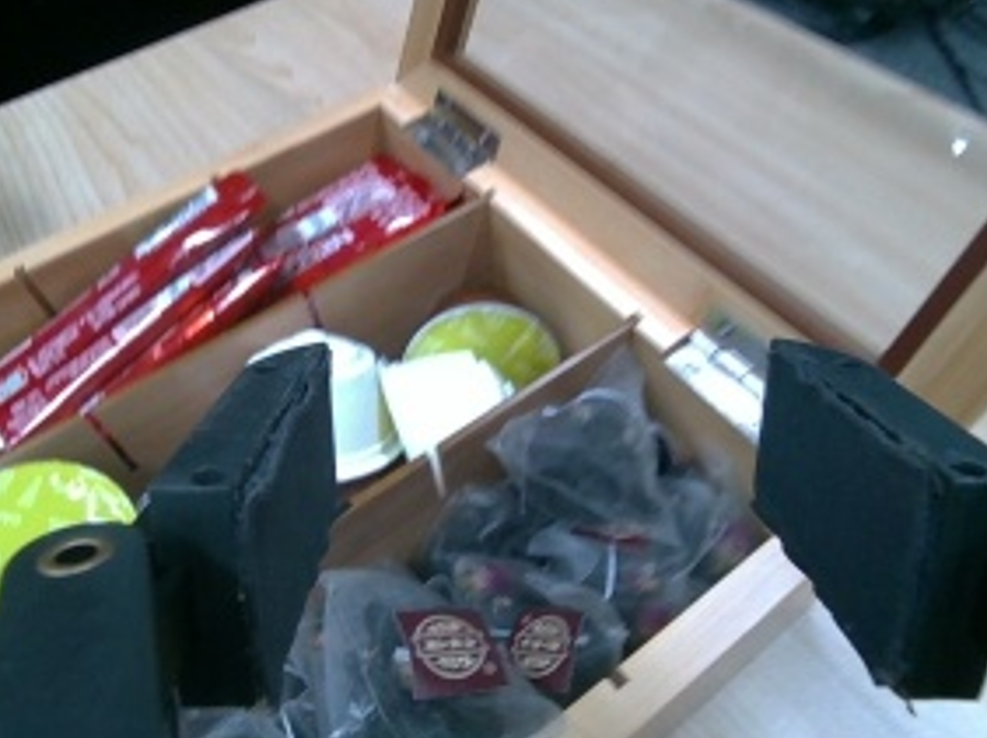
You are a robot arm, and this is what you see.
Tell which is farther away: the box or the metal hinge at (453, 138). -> the metal hinge
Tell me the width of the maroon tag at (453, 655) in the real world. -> 1.7 cm
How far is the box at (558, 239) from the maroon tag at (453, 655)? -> 12.9 cm
